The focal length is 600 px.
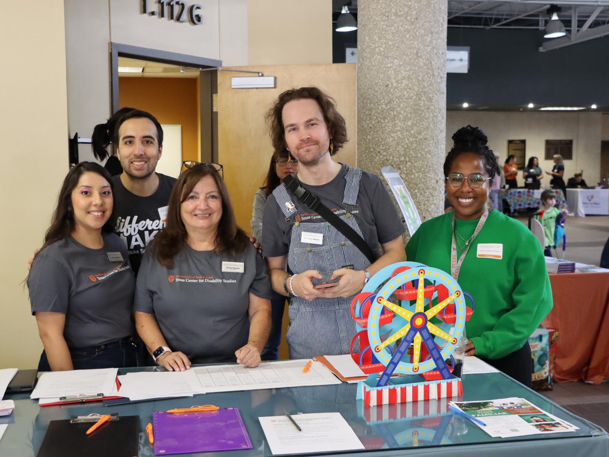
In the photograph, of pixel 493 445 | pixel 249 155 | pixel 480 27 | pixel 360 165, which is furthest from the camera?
pixel 480 27

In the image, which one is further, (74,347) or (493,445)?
(74,347)

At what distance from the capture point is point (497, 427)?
157 centimetres

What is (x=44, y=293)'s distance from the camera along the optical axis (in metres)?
2.15

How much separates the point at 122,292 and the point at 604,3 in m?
14.0

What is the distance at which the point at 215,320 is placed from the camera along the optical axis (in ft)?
7.31

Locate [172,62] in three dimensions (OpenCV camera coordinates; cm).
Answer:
(-110, -138, 501)

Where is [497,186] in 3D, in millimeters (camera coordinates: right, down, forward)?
(3204, -698, 10073)

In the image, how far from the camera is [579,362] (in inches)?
179

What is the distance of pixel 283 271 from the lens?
7.84 ft

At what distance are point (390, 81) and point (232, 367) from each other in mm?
2366

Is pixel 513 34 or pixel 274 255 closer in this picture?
pixel 274 255

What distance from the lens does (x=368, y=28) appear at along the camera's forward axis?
386 centimetres

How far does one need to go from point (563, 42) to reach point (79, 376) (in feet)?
55.2

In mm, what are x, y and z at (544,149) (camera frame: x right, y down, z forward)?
(8311, -2732, 21024)

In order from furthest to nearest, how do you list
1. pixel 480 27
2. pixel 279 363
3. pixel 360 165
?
pixel 480 27, pixel 360 165, pixel 279 363

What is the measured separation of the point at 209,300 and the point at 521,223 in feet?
3.91

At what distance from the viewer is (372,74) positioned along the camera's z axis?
3.87 m

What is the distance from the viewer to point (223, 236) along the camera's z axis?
7.66 ft

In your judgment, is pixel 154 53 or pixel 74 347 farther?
pixel 154 53

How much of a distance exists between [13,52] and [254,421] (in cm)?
259

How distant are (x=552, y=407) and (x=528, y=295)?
1.57 feet

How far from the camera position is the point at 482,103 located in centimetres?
1714
